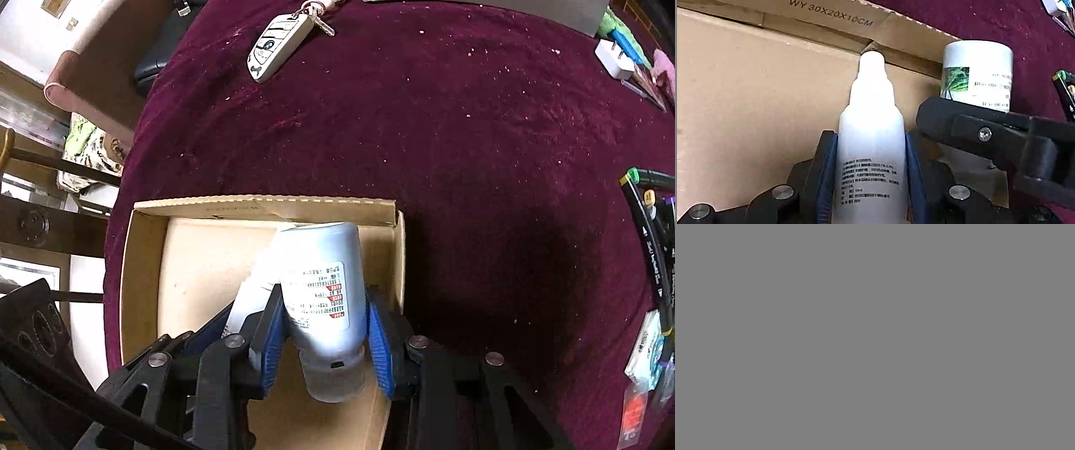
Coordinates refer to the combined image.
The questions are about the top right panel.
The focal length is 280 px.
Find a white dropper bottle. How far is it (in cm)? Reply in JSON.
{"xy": [871, 162], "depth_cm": 10.0}
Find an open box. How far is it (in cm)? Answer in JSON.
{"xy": [695, 90], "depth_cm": 10.8}
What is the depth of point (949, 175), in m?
0.089
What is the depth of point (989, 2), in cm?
27.0
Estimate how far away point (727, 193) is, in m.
0.098
